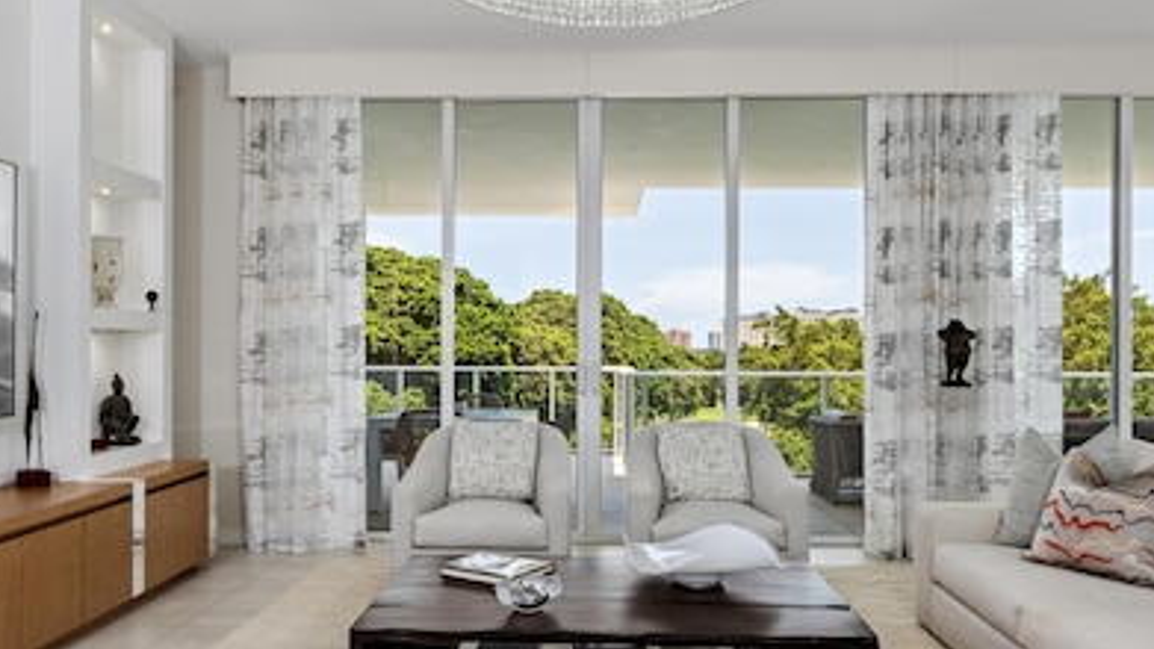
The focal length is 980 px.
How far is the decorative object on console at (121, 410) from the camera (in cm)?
477.3
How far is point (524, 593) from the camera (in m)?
2.883
